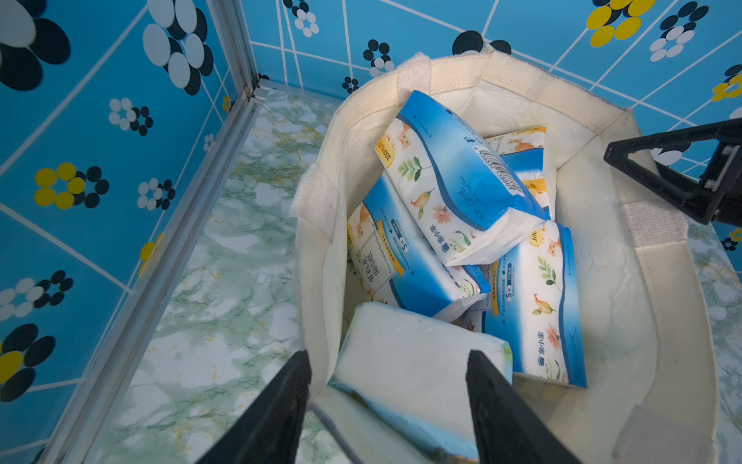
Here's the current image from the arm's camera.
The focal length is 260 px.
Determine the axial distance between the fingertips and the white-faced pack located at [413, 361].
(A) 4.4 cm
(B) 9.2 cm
A
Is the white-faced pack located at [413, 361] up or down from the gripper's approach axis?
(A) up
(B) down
B
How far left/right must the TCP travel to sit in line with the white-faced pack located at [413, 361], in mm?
right: 19 mm
